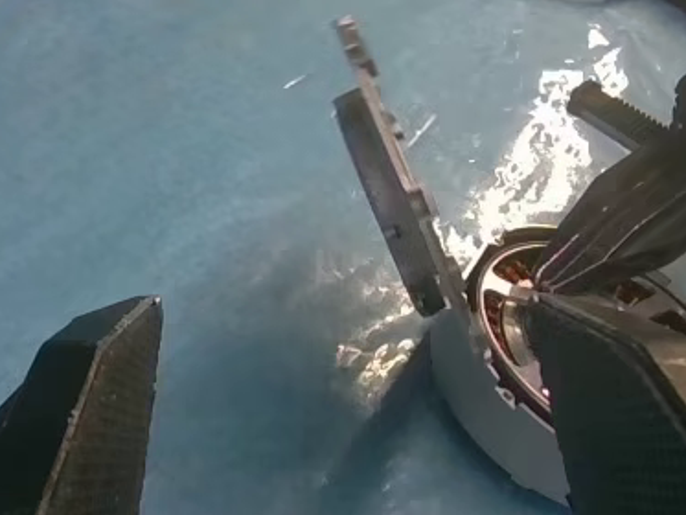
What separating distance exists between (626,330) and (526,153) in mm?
279

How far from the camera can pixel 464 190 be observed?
1.046 feet

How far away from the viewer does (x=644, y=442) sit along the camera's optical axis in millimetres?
77

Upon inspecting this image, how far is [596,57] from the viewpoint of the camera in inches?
17.61

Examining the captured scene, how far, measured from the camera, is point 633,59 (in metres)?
0.462

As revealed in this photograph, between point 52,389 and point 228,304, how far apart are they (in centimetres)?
16.5

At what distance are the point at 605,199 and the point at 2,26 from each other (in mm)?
254

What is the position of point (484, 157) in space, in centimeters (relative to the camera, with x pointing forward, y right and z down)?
(34.1, 6.4, -4.6)

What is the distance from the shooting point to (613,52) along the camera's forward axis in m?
0.460

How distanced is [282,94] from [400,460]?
0.180 m

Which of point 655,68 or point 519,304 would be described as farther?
point 655,68

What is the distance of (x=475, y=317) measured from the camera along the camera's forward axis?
0.699 feet

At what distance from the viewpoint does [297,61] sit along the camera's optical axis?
1.151 feet

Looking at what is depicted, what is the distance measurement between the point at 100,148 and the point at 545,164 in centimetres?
20.5

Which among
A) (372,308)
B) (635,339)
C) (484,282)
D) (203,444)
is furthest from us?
(372,308)

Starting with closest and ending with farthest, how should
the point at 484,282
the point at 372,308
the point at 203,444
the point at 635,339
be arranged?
the point at 635,339 → the point at 203,444 → the point at 484,282 → the point at 372,308

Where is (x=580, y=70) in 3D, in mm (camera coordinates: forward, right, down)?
(430, 135, -107)

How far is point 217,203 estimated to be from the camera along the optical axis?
0.877 ft

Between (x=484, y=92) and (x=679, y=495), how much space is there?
33.0cm

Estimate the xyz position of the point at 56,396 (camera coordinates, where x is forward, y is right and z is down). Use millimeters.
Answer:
(70, -29, 14)

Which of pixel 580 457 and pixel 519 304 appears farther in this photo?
pixel 519 304

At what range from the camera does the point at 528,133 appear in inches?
14.43

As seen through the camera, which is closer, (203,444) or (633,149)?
(203,444)
